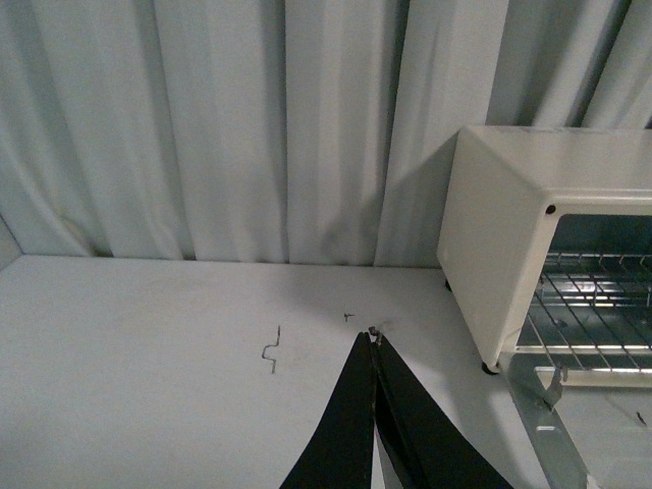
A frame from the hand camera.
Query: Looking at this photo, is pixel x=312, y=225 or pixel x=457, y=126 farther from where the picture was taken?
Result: Pixel x=312, y=225.
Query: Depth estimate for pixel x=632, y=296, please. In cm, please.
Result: 42.8 cm.
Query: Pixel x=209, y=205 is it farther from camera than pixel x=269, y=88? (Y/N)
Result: Y.
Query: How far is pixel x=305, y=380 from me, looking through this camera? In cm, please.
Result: 39.8 cm.
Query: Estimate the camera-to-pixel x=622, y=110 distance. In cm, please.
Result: 44.2 cm.
